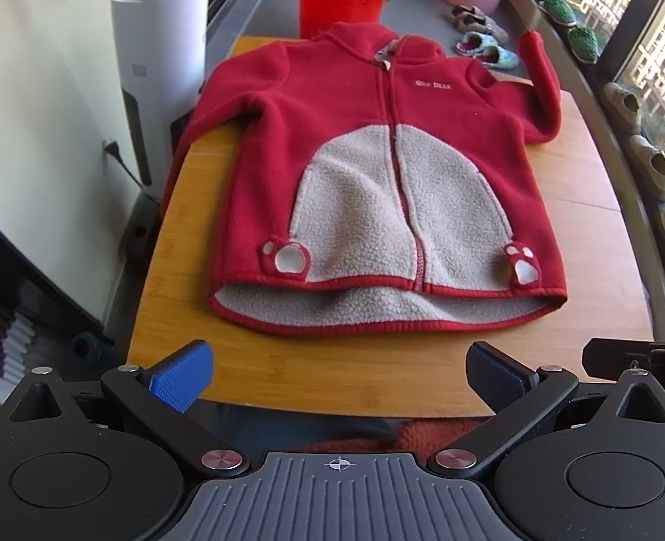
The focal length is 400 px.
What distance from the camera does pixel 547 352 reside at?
1.281ft

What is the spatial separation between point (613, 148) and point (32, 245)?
1528mm

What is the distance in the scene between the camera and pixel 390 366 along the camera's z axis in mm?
382

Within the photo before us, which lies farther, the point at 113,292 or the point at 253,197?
the point at 113,292

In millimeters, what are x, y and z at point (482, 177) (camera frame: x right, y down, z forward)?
(187, -114, 463)

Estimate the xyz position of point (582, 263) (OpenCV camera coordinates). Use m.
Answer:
(0.324, -0.005, 0.443)

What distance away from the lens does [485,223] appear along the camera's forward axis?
1.434 ft

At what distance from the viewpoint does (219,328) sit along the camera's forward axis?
0.382 m

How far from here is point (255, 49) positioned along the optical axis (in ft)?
1.860

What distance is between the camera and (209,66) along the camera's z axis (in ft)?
4.225

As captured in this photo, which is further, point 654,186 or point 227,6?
point 227,6

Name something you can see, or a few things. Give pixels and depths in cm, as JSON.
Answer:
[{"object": "white cylinder appliance", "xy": [161, 57], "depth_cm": 50.3}, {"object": "small red fleece jacket", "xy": [379, 174], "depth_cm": 46.3}, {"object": "red bucket", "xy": [343, 1], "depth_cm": 108.3}, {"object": "wooden table", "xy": [325, 370], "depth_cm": 37.6}]

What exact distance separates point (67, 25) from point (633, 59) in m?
1.656

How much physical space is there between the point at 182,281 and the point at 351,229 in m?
0.185

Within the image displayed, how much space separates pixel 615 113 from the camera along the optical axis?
1015mm

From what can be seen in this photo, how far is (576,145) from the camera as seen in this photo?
0.541m

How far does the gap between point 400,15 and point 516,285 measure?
5.957ft
